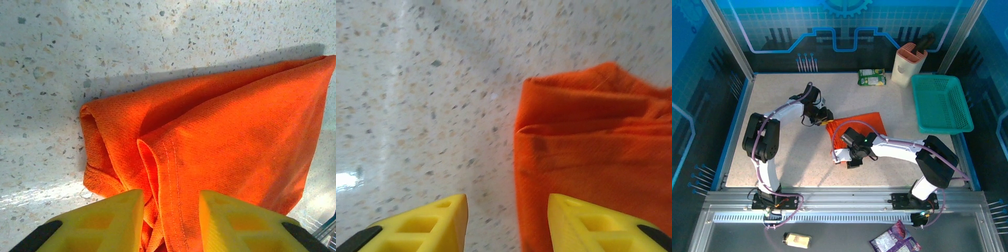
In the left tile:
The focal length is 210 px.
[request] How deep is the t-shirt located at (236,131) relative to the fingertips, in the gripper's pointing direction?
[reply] about 76 millimeters
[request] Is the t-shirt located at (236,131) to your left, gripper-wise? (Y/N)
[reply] N
